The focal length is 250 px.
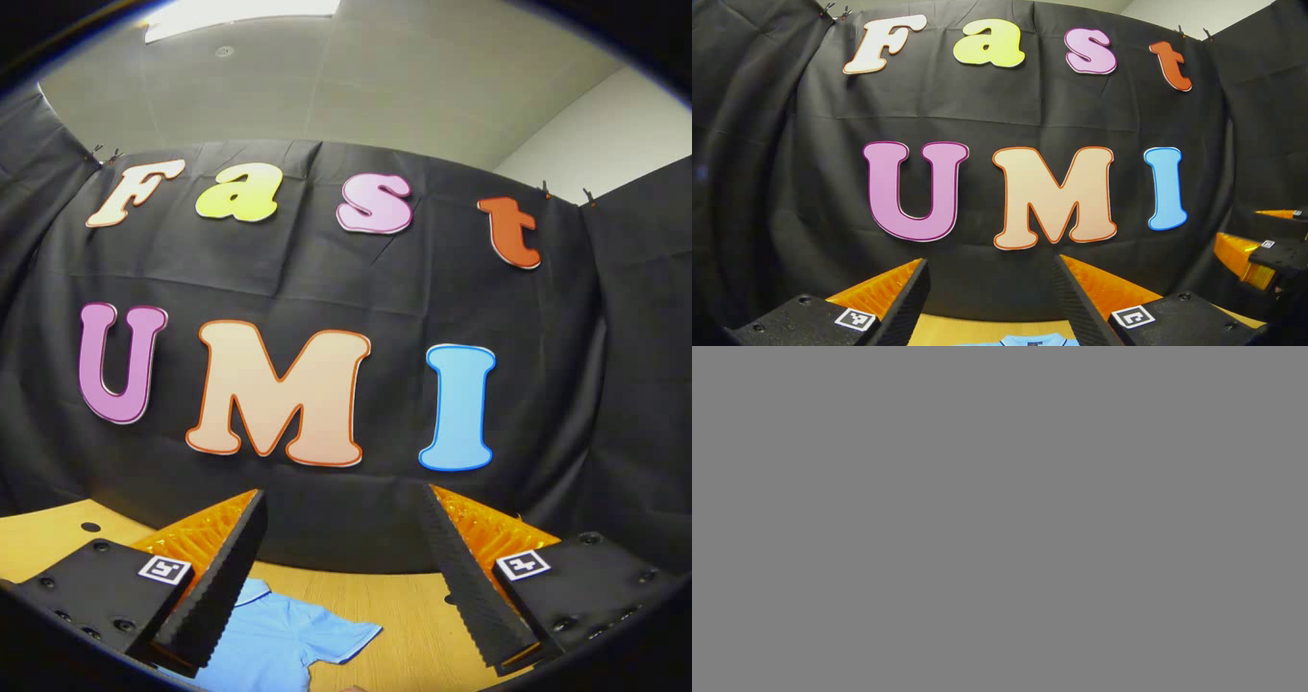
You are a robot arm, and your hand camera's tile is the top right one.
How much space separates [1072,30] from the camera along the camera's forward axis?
71.5 cm

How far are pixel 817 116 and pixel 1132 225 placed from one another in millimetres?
1060

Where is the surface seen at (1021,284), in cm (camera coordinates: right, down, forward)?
(6.0, 35.1, 59.9)

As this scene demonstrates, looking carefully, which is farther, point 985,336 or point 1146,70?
point 1146,70

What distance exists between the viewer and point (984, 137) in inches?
24.63

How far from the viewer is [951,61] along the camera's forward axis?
678mm

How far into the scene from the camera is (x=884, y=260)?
603 mm

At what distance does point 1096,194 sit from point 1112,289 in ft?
1.734

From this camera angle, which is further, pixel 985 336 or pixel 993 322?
pixel 993 322

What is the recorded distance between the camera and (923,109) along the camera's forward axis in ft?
2.098

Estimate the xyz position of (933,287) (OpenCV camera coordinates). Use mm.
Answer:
(-187, 380, 607)

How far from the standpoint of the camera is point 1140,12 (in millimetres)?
1389

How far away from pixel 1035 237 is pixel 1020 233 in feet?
0.135

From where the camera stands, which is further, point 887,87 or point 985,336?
point 887,87

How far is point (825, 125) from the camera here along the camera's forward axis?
2.028 ft

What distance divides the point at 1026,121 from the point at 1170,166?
1.531 ft

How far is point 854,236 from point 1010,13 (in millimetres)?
1040

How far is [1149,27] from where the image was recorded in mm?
718

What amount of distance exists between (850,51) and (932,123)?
21.33 inches

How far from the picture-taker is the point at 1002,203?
60.3cm

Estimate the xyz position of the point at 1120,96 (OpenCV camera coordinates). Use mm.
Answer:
(378, -265, 650)
